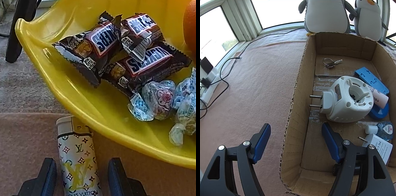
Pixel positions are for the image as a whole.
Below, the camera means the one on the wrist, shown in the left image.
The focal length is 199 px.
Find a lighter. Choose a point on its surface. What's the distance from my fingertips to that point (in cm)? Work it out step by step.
Where the fingertips would meet: pixel (83, 167), depth ≈ 12.9 cm
Lighter: pixel (82, 188), depth ≈ 11.2 cm
Ahead = object depth - fingertip depth = 11.2 - 12.9 = -1.7 cm
Right of the fingertips ≈ 0.0 cm
Down from the fingertips ≈ 0.8 cm
Straight-line distance = √(ahead² + right² + down²) = √((-1.7)² + 0.0² + 0.8²) = 1.9 cm
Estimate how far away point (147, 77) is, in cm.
14.1
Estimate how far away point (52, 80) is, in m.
0.109
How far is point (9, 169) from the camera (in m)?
0.129
